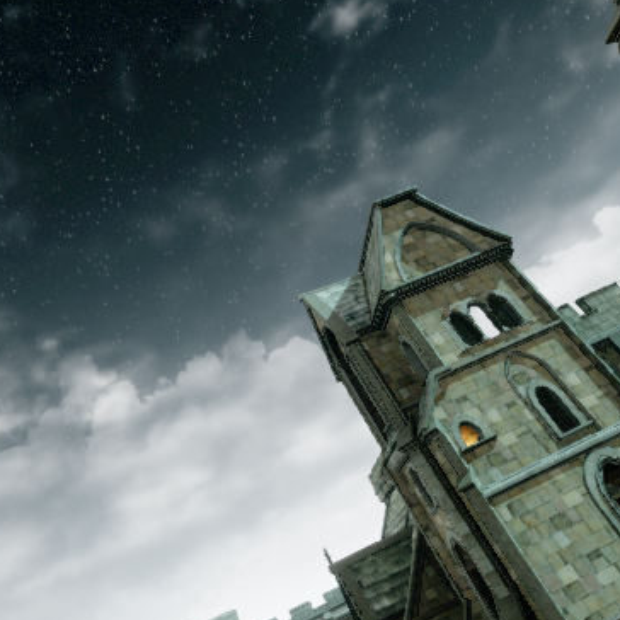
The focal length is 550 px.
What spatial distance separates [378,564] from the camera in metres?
30.3

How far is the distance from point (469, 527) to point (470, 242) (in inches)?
477

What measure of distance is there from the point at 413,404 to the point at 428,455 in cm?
234

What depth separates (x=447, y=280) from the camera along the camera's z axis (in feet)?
83.9

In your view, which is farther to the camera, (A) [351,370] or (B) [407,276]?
(A) [351,370]

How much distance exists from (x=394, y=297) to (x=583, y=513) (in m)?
10.1

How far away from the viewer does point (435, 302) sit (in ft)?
82.1

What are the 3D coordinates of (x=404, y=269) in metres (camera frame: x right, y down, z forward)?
(4.09, -1.91, 25.80)

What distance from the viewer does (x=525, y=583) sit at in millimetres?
19432

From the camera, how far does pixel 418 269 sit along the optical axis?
25.8 m

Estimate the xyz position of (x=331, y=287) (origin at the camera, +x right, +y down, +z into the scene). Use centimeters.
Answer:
(95, -134, 3008)

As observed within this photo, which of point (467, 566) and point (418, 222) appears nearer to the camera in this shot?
point (467, 566)

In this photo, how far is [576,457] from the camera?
21.6 m

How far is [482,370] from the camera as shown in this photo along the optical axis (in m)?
23.5

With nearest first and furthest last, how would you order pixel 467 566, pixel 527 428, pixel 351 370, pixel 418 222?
pixel 527 428 → pixel 467 566 → pixel 418 222 → pixel 351 370

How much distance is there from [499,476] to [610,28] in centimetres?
1464

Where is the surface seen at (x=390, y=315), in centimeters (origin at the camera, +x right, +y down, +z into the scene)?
(345, 18, 2563)

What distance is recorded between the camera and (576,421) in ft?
74.6

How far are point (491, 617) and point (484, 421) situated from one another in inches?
316

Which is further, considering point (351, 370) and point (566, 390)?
point (351, 370)

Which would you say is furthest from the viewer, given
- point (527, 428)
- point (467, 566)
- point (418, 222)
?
point (418, 222)

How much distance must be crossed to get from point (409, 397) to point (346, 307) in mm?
5642

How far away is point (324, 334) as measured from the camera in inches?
1151
